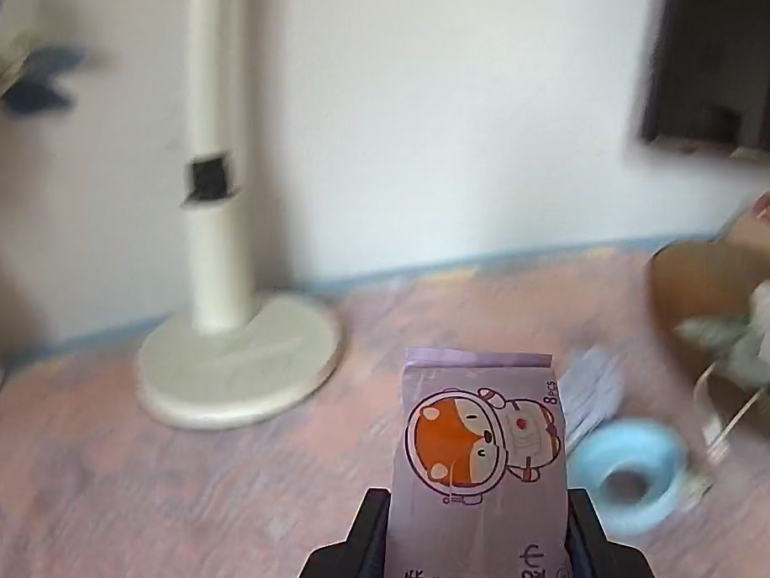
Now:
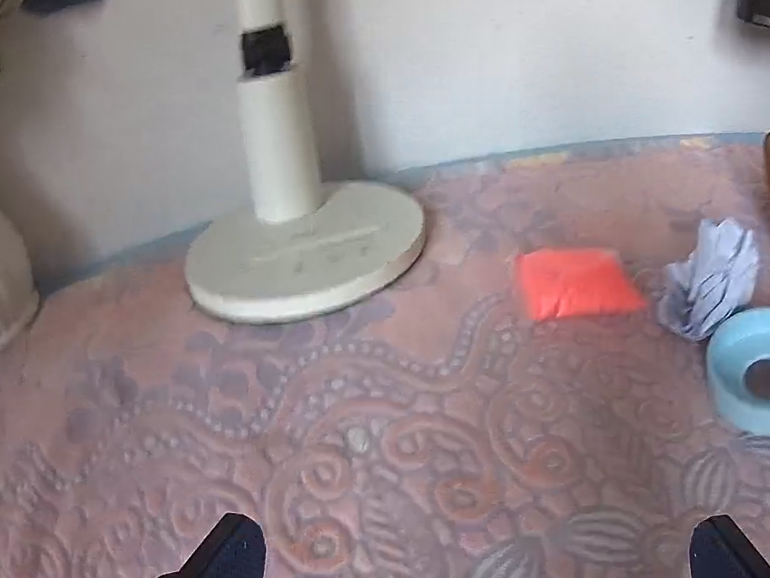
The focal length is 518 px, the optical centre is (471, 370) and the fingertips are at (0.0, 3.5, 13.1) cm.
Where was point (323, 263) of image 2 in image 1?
[252, 374]
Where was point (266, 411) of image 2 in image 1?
[204, 499]
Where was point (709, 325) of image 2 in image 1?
[573, 439]
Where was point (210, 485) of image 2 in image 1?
[160, 555]
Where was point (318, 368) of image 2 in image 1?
[246, 466]
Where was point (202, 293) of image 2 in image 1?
[150, 391]
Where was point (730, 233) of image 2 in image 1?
[596, 358]
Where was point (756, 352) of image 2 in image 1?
[612, 463]
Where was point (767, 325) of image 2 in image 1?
[626, 438]
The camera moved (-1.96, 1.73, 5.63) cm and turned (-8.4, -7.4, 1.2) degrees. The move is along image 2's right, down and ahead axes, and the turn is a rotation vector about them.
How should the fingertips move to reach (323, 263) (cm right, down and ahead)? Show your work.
Same point in image 1: (252, 374)
Lens distortion: too large to triangulate
Depth ≈ 27.8 cm
Right of the camera ≈ -8.3 cm
Down from the camera ≈ -6.0 cm
Offset = (right, down, depth) - fingertips = (-8.3, -6.0, 27.8) - (0.0, 3.5, 13.1) = (-8.3, -9.5, 14.7) cm
Between the fingers? no
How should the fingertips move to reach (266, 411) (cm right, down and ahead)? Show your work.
Same point in image 1: (204, 499)
Lens distortion: too large to triangulate
Depth ≈ 22.9 cm
Right of the camera ≈ -9.7 cm
Down from the camera ≈ 1.9 cm
Offset = (right, down, depth) - fingertips = (-9.7, 1.9, 22.9) - (0.0, 3.5, 13.1) = (-9.7, -1.6, 9.8) cm
Between the fingers? no
